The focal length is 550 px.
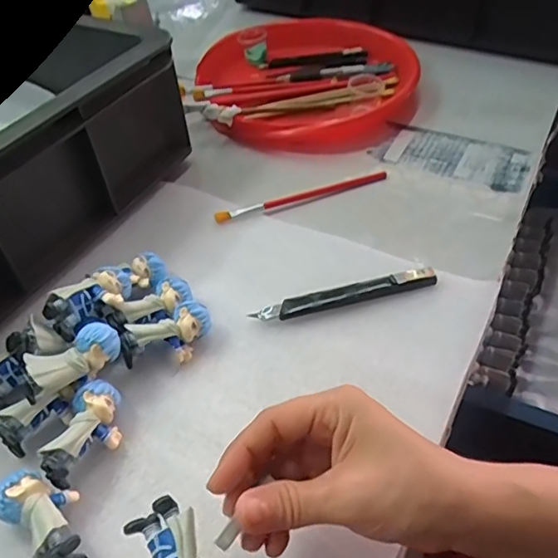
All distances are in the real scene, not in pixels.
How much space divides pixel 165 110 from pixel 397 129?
24.3cm

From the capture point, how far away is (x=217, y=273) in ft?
1.45

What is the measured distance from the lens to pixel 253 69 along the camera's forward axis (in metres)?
0.69

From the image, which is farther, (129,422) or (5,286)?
(5,286)

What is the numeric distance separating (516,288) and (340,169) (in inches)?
11.06

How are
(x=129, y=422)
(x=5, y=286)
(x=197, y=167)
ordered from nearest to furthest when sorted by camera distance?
(x=129, y=422) → (x=5, y=286) → (x=197, y=167)

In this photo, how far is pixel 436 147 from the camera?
55.7 cm

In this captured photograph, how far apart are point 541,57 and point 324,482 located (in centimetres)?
72.6

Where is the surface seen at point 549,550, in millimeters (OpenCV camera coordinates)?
(123, 124, 252)

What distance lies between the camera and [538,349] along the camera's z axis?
2.078 ft

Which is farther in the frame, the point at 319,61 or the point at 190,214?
the point at 319,61

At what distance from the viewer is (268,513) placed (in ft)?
0.78

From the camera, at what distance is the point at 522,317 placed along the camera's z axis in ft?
2.14

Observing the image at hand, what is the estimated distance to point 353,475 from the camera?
0.24 m

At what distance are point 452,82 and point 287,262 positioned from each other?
0.47 m

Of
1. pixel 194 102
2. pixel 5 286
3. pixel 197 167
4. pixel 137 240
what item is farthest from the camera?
pixel 194 102

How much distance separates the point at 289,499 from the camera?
0.793 feet

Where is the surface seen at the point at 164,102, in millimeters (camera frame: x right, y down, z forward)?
(-106, -163, 512)

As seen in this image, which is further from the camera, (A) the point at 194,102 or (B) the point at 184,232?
(A) the point at 194,102

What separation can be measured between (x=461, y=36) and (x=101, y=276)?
715 mm

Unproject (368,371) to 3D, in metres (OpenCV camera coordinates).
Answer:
(0.060, 0.062, 0.371)

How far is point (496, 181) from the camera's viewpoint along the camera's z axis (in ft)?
1.70

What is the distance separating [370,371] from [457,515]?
138mm
